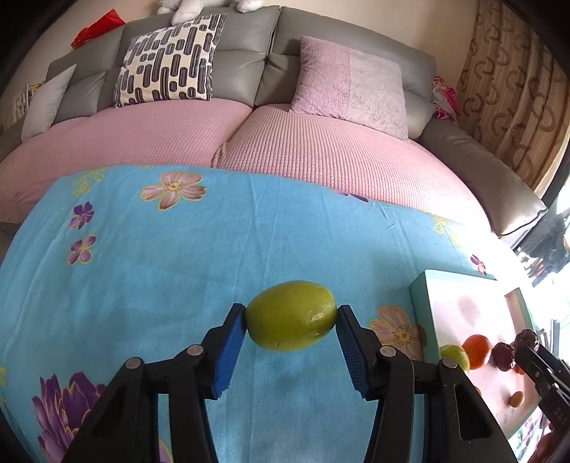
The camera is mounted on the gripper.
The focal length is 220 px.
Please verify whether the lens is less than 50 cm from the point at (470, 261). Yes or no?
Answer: yes
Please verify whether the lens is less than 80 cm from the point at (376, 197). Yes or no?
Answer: yes
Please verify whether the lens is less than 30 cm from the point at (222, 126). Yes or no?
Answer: no
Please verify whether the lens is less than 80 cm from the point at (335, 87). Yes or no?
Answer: yes
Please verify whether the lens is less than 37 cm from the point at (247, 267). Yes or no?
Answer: yes
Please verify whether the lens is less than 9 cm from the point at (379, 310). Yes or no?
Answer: no
